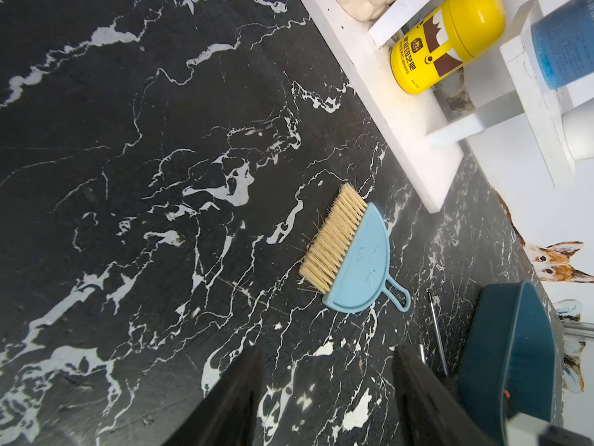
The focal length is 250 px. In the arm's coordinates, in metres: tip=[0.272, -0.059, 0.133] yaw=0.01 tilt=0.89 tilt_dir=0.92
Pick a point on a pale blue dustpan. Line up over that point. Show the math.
Pale blue dustpan: pixel (364, 273)
Where the gripper would land: (231, 314)
Gap right in the image ≈ 0.137 m
Gap up in the image ≈ 0.029 m
Image right, in the arm's axes = (cos(yaw), sin(yaw)) = (cos(0.01), sin(0.01)) = (1.000, 0.010)
Image up, in the arm's axes = (-sin(yaw), cos(yaw)) = (-0.010, 1.000)
Move = gap right × image right + gap up × image up = 0.137 × (1.000, 0.010) + 0.029 × (-0.010, 1.000) = (0.137, 0.030) m
Target = tip + move = (0.272, -0.059) + (0.137, 0.030) = (0.409, -0.029) m
Distance to move = √(0.137² + 0.030²) = 0.140 m
Lined up already (within 0.02 m)? 0.140 ≥ 0.02, so no
